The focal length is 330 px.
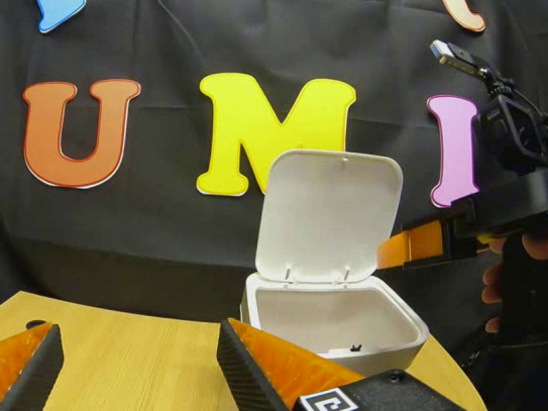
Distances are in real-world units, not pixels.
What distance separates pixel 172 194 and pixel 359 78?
1.693ft

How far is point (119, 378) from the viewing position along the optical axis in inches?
16.39

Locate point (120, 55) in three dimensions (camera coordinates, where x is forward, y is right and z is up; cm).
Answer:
(58.4, -31.1, 38.6)

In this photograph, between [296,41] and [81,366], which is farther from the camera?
[296,41]

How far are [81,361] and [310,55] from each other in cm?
82.6

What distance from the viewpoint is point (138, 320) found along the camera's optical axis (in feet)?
1.97

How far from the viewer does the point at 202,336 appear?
1.954 ft

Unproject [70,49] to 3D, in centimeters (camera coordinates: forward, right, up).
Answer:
(55.7, -43.7, 42.3)

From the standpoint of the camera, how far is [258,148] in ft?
2.15

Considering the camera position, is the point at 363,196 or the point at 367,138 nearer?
the point at 363,196

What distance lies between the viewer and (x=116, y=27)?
1.882 feet

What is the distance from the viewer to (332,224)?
0.41 m

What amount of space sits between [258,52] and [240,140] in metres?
0.23

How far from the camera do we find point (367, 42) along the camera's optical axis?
67.2cm

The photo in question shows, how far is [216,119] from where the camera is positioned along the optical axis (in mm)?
630

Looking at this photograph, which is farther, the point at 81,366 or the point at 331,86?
the point at 331,86

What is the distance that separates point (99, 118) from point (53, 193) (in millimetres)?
217

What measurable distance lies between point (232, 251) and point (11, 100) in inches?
25.91

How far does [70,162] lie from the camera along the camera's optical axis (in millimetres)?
581

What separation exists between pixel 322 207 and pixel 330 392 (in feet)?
1.06

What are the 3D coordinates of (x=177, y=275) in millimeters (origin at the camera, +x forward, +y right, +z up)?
(650, -199, -170)
